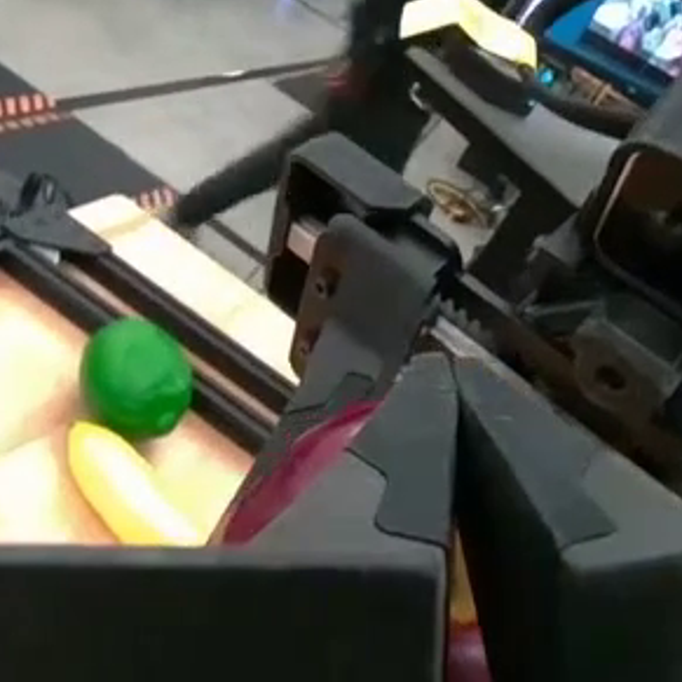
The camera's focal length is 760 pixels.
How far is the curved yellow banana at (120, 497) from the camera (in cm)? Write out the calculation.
Actual size ≈ 3.4 cm
Edges: (99, 513), (151, 474)
Size in the image = sqrt((151 - 99)^2 + (513 - 474)^2) = 65 px
Distance = focal length * actual size / size in the image = 760 * 3.4 / 65 = 39.8 cm
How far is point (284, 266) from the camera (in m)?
0.209
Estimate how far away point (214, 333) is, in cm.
58.9
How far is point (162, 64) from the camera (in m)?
3.242
